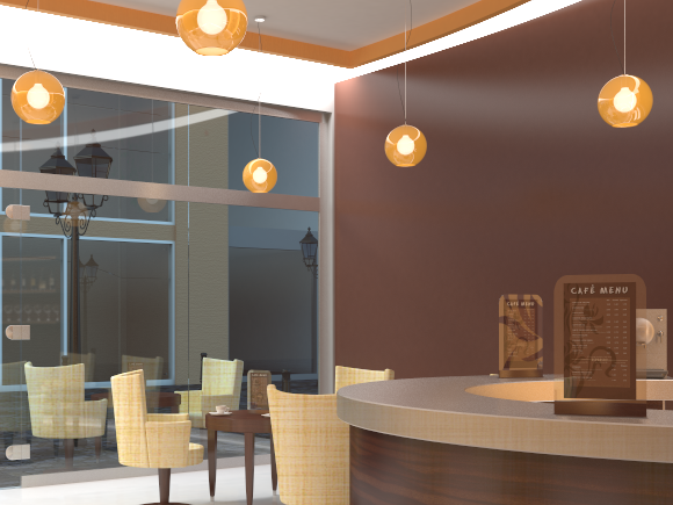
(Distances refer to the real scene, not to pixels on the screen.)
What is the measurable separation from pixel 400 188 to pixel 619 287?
670 centimetres

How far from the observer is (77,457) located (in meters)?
8.62

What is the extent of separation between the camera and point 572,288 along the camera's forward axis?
10.3ft

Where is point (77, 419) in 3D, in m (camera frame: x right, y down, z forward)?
(-2.23, 1.43, 8.64)

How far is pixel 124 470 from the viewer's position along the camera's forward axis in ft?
29.2

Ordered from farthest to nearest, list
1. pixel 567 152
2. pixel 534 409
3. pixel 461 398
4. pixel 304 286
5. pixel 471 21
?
pixel 304 286
pixel 471 21
pixel 567 152
pixel 461 398
pixel 534 409

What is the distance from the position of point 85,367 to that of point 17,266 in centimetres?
105

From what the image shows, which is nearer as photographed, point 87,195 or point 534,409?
point 534,409

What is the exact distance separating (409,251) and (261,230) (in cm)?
146

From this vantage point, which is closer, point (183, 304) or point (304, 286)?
point (183, 304)

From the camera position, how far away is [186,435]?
7.17 metres

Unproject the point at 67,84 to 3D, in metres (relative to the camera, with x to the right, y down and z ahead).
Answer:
(-2.30, -1.44, 8.78)

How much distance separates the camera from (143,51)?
361 inches

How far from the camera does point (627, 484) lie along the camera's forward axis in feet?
9.44

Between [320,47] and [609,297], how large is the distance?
7199mm

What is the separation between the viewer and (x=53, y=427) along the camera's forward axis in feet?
27.9

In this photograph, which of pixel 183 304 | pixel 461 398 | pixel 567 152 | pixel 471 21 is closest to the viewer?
pixel 461 398

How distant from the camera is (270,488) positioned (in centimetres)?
845

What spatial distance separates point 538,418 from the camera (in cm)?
297

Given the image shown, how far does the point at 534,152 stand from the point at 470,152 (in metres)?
0.75

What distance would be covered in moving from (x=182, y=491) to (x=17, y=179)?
2.92 metres

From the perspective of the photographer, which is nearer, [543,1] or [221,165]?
[543,1]

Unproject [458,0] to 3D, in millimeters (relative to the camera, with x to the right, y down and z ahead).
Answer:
(984, -2043, 8661)
